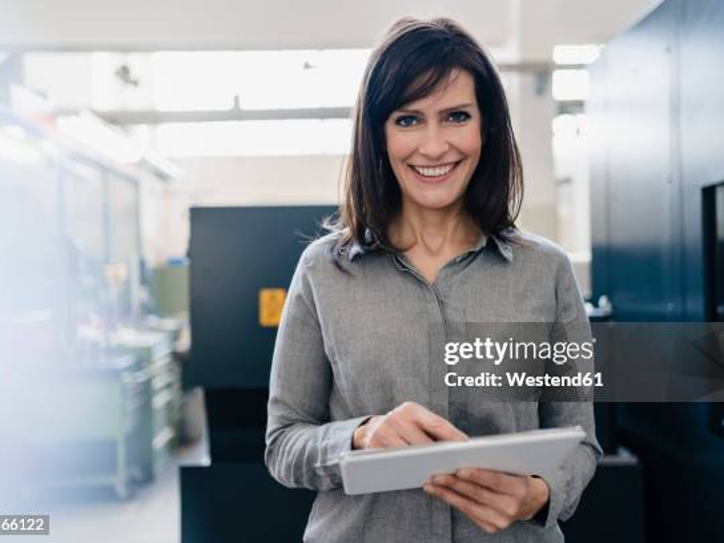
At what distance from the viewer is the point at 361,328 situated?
3.43ft

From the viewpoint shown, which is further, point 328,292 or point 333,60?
point 333,60

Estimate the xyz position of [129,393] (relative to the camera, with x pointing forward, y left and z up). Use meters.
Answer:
(4.25, 1.49, -0.78)

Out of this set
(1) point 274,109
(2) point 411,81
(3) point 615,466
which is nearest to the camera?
(2) point 411,81

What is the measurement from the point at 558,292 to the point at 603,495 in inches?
43.5

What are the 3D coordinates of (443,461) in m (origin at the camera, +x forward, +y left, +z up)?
(0.84, -0.10, -0.24)

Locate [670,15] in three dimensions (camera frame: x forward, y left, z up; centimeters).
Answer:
(193, -89, 74)

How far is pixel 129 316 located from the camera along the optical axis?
6.21 meters

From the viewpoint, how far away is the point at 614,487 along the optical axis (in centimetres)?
192

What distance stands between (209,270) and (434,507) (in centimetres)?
117

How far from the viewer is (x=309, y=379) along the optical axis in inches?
42.4

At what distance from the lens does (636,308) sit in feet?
7.36

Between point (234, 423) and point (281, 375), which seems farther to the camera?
point (234, 423)

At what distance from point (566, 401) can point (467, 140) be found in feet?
1.46

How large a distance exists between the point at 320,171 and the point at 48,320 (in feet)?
21.9

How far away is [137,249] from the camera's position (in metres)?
6.97

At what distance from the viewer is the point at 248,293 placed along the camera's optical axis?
199cm

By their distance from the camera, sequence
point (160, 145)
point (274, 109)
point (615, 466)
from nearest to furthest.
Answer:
point (615, 466)
point (274, 109)
point (160, 145)

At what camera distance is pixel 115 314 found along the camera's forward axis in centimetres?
582

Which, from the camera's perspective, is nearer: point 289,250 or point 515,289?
point 515,289

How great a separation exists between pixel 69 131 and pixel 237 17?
159cm

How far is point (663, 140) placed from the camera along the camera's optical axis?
198cm

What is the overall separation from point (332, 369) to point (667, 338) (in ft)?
3.94
